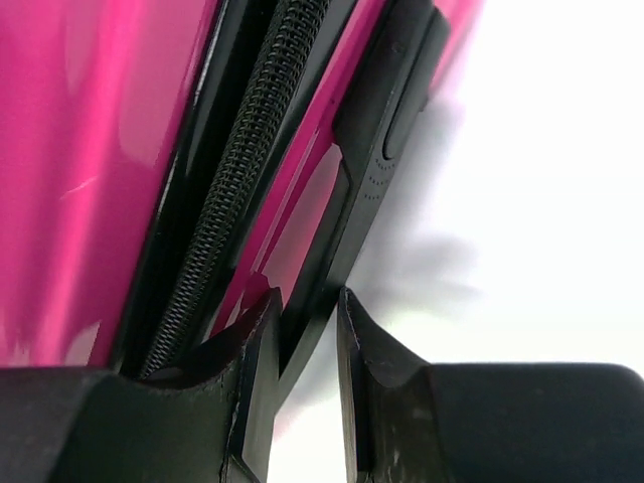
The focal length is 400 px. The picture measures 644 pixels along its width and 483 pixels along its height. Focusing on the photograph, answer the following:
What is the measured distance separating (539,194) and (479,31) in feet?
0.234

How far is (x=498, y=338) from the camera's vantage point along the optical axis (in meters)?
0.162

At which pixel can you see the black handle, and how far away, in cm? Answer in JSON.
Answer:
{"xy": [377, 141], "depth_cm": 12.2}

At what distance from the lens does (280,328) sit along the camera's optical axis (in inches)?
5.17

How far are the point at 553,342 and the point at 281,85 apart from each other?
136 millimetres

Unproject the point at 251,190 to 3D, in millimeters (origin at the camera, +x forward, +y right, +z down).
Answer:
(117, -21, -15)

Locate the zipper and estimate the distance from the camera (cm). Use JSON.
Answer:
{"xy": [243, 151], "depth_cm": 11.4}

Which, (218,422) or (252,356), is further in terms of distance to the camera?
(252,356)

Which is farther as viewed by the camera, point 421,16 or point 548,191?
point 548,191

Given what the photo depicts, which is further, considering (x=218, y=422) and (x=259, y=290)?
(x=259, y=290)

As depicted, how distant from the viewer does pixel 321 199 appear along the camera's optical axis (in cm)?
13.3

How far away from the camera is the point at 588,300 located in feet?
0.481

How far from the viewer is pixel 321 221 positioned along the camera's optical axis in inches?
5.23

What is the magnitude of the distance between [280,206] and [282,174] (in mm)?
11

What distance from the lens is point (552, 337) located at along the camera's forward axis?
0.500 ft

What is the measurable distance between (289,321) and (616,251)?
0.119 m

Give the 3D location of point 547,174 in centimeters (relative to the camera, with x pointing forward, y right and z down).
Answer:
(15.3, 8.6, -2.5)

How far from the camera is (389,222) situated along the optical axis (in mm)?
184

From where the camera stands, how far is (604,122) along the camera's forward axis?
0.144 m
